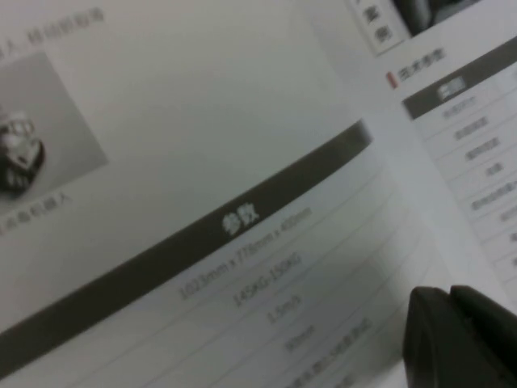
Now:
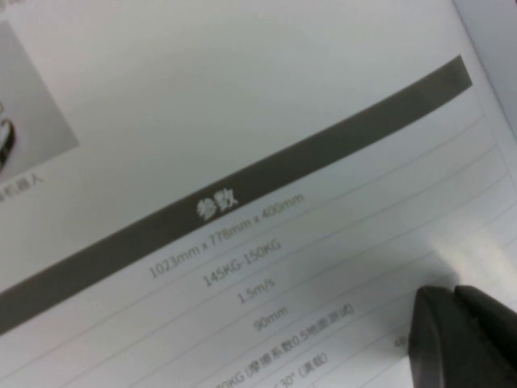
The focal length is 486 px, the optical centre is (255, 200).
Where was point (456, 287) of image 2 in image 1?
on the gripper
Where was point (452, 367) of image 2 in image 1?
on the gripper
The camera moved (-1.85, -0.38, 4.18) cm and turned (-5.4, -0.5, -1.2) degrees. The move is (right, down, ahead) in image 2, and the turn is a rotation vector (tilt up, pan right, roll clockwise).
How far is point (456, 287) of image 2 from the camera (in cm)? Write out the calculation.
Match in image 1: it moves with the camera, so can't triangulate
Depth by eye: about 11.1 cm
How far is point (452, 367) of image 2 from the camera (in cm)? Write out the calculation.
Match in image 1: it moves with the camera, so can't triangulate
Depth by eye: about 7.8 cm
